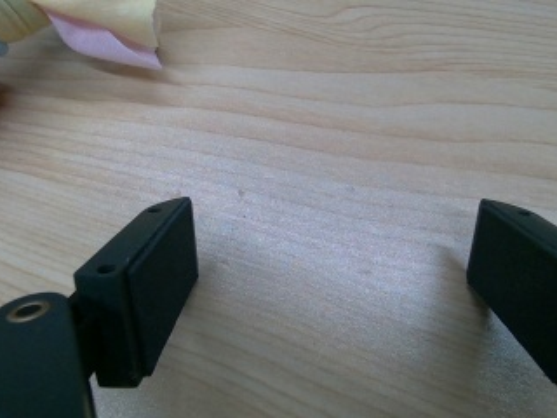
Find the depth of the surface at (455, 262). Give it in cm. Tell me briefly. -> The camera is separated from the surface at (455, 262) by 10.1 cm.
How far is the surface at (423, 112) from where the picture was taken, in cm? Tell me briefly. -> Seen from the camera, the surface at (423, 112) lies at a depth of 12.6 cm.
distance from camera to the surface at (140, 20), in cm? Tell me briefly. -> From the lens, the surface at (140, 20) is about 12.0 cm away.
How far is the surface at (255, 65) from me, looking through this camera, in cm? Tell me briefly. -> The surface at (255, 65) lies at roughly 14.1 cm from the camera.
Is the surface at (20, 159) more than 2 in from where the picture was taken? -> Yep.
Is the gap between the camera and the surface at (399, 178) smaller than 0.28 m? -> Yep.
